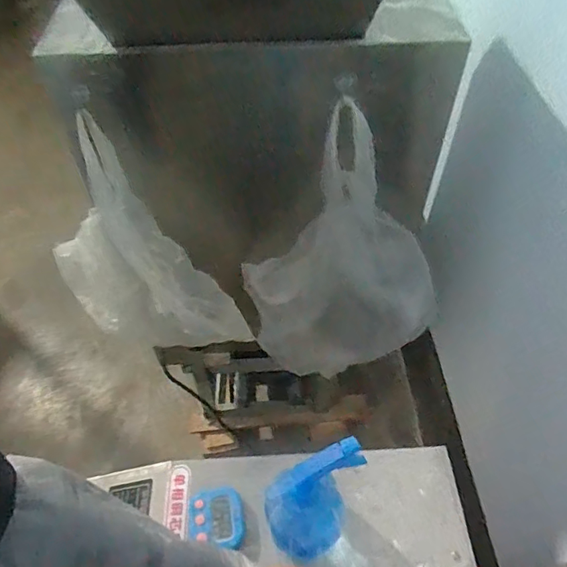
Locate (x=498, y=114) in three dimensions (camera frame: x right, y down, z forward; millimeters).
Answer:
(482, -379, 1103)

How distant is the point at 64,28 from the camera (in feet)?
2.086

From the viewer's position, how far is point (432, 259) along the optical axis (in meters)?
1.477

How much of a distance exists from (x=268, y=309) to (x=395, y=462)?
1.472ft

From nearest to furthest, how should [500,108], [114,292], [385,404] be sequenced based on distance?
[114,292]
[500,108]
[385,404]

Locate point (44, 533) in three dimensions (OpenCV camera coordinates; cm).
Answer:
(-14.6, 15.3, 30.1)

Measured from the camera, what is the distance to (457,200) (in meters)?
1.324

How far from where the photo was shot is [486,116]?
1.130 meters

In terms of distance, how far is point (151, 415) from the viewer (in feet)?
5.260

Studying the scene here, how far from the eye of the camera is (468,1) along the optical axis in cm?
83.8

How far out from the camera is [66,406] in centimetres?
166.2

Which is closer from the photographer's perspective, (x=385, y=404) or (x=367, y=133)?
(x=367, y=133)

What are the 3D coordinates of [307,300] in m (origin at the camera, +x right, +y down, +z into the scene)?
(0.047, 0.034, 0.972)

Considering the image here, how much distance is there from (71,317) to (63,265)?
3.013ft

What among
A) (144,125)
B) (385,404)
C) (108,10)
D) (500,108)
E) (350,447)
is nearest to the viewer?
(350,447)

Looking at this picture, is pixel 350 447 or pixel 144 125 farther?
pixel 144 125

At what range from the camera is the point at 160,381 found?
1.665 metres

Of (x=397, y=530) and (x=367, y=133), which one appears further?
(x=367, y=133)

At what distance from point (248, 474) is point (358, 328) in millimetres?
453

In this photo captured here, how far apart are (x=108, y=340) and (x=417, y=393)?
1.110 m

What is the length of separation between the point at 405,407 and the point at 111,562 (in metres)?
1.216

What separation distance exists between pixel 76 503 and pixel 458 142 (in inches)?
45.15

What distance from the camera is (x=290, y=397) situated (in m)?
1.450
